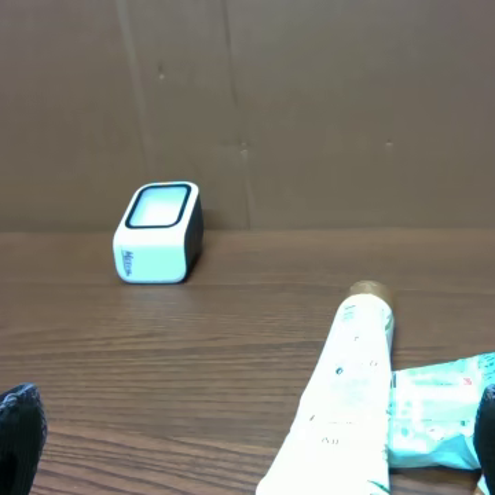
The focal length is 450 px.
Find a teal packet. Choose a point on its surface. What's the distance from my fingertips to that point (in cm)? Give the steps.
Where the fingertips would meet: pixel (256, 409), depth ≈ 9.5 cm
Teal packet: pixel (436, 391), depth ≈ 29.5 cm
Ahead = object depth − fingertip depth = 29.5 − 9.5 = 20.0 cm
Right of the fingertips ≈ 11.9 cm
Down from the fingertips ≈ 6.2 cm
Distance = √(ahead² + right² + down²) = √(20.0² + 11.9² + 6.2²) = 24.1 cm
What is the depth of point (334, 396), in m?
0.30
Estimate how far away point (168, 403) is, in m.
0.35
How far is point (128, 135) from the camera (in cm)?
64.8
